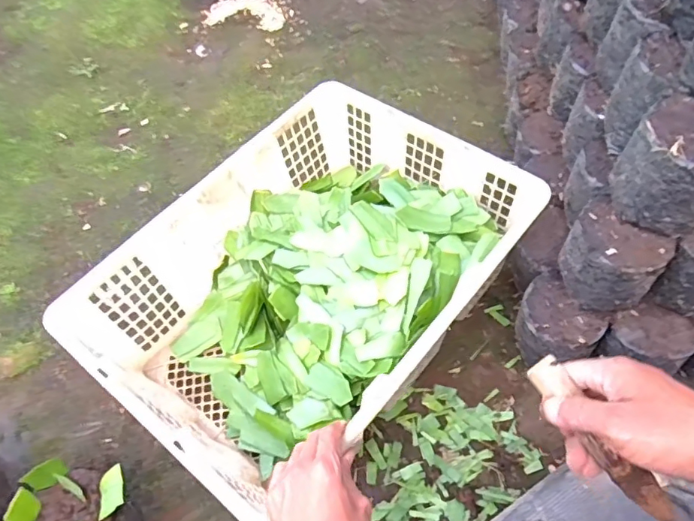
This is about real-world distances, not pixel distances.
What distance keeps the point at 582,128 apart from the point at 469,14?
524mm

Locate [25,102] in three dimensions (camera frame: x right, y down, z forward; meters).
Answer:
(-0.629, -0.309, 1.062)

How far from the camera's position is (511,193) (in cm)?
63.0

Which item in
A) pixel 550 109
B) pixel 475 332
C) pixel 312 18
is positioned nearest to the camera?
pixel 475 332

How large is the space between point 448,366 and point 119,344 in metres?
0.409

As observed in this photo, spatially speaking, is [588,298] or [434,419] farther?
[434,419]

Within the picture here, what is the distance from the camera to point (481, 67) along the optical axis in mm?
959

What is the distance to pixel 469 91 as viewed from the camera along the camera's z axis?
35.62 inches

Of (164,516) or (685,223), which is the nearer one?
(685,223)

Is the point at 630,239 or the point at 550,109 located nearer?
the point at 630,239

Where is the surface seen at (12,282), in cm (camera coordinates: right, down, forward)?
(-50.5, 3.4, 80.8)

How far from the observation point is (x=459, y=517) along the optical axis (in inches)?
21.64

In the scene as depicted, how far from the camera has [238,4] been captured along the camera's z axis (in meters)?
1.144

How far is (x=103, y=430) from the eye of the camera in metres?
0.657

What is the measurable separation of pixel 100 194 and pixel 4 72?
46.4 cm

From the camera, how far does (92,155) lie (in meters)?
0.951

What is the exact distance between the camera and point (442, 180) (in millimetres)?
691

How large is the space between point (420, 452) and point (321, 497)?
0.771 ft

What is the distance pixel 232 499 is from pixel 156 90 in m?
0.838

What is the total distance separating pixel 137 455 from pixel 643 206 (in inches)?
24.75

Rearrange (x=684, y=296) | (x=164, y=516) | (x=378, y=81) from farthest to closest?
1. (x=378, y=81)
2. (x=164, y=516)
3. (x=684, y=296)

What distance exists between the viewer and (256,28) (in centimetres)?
109.6

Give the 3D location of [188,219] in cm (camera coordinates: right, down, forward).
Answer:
(-19.2, -4.9, 64.6)
